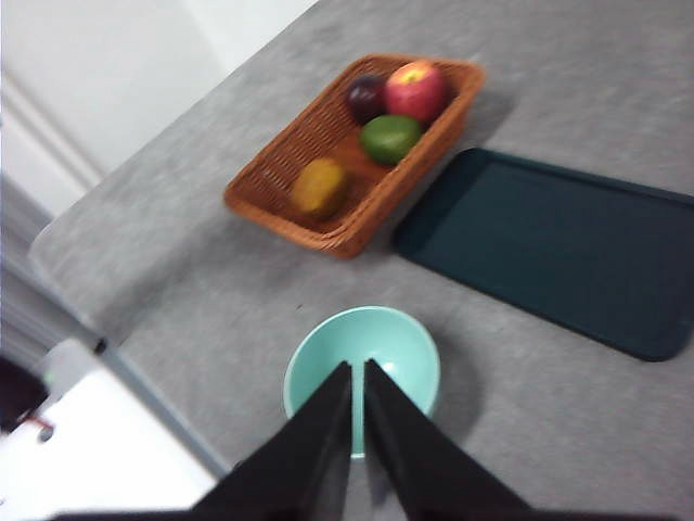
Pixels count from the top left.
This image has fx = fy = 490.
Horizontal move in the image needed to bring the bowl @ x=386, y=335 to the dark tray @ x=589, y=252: right.
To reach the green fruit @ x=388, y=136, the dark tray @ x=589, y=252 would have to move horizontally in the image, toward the left.
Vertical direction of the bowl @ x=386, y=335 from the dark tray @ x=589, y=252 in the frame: down
